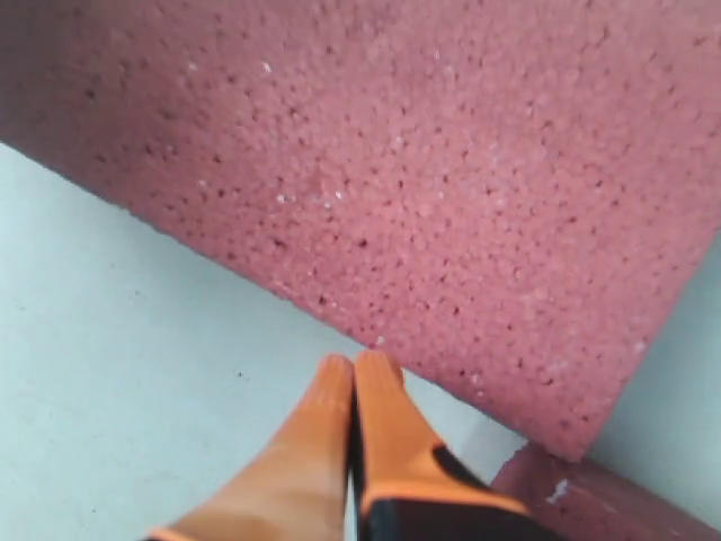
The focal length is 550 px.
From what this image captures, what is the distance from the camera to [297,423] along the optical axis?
86 mm

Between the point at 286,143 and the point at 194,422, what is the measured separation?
0.128m

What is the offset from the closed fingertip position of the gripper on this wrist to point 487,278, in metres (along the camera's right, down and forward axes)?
(0.034, -0.023, 0.026)

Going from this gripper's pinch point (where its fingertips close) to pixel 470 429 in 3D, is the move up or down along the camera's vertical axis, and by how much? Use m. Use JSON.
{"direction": "down", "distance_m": 0.034}

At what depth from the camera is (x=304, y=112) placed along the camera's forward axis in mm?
147

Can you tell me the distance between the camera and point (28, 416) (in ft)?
0.764

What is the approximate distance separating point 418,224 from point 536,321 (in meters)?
0.040

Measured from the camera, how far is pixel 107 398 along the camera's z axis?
226 millimetres

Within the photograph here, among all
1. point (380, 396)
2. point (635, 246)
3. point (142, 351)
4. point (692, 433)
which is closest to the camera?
point (380, 396)

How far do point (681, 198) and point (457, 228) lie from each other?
54mm

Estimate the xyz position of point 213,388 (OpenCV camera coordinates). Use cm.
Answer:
(-5.7, 5.5, 21.7)

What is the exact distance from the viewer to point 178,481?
0.728 ft

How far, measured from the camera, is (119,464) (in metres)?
0.226

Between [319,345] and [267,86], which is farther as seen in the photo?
[319,345]

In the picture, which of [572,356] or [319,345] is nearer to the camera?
[572,356]

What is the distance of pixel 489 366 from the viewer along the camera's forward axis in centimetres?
14.8

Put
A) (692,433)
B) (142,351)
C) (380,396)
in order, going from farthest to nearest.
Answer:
(142,351), (692,433), (380,396)

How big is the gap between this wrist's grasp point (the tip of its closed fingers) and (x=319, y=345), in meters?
0.090

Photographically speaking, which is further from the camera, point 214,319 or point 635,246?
point 214,319

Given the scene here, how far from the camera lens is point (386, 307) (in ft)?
0.491

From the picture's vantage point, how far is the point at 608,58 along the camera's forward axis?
0.137 meters

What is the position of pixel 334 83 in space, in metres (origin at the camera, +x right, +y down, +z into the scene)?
(-0.006, -0.043, 0.145)

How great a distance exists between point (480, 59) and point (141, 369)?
17.2 cm

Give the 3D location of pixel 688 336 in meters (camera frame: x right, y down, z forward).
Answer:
(0.109, 0.030, 0.185)

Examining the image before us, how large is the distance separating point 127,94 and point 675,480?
0.210m

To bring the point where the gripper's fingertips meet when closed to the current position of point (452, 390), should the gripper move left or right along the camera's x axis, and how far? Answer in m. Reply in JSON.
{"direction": "right", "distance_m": 0.026}

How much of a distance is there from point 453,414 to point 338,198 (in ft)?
0.321
